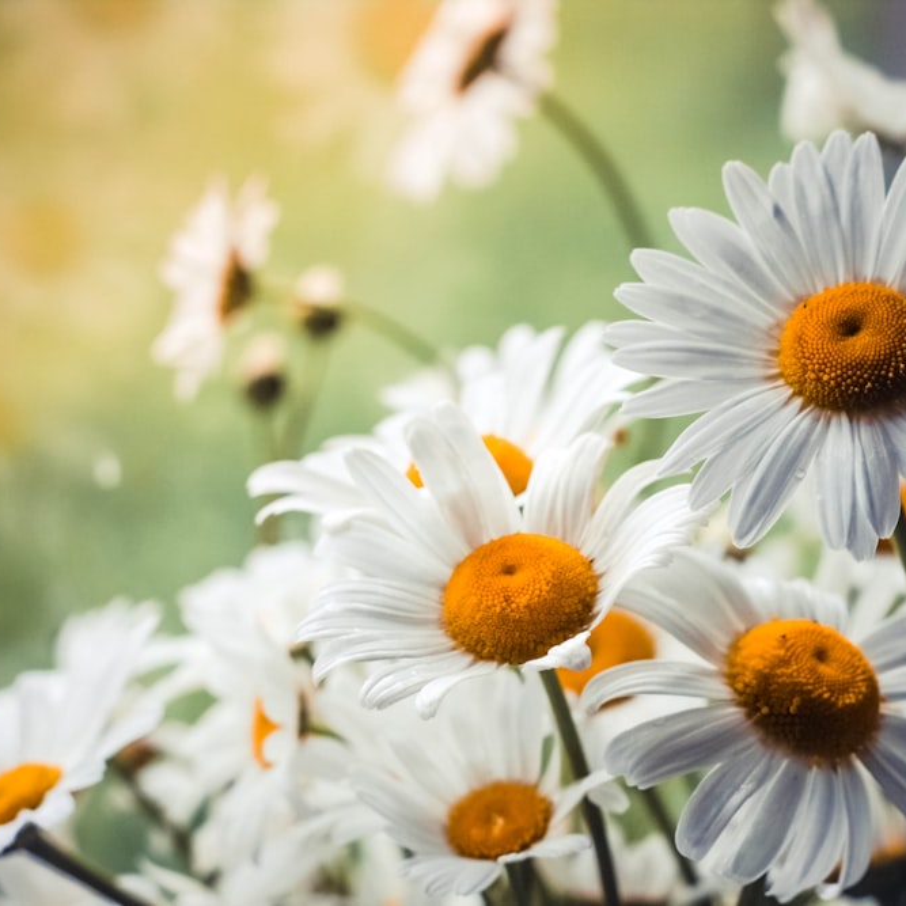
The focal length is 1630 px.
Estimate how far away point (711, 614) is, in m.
0.25
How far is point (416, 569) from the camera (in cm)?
24.6
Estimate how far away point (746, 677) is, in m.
0.24
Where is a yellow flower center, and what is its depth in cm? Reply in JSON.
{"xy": [859, 351], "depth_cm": 23.6}
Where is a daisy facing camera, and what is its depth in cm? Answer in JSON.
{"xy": [842, 340], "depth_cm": 24.0}
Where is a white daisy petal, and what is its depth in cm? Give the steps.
Location: (675, 745)
Opposite edges: (607, 764), (743, 726)
Span in pixels = √((743 − 607)² + (764 − 726)²) = 141 px
Real span ≈ 2.1 cm
Depth = focal length × real span / span in pixels = 1630 × 2.1 / 141 = 24.3 cm
